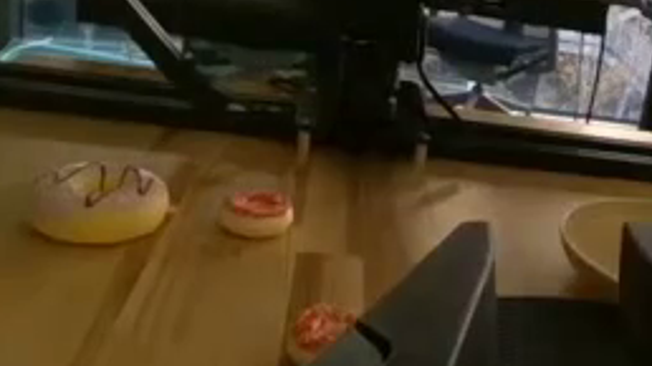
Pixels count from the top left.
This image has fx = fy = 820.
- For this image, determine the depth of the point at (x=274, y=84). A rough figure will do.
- about 85 cm
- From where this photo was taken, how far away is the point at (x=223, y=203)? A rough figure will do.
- about 61 cm
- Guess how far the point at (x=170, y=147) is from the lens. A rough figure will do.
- about 73 cm
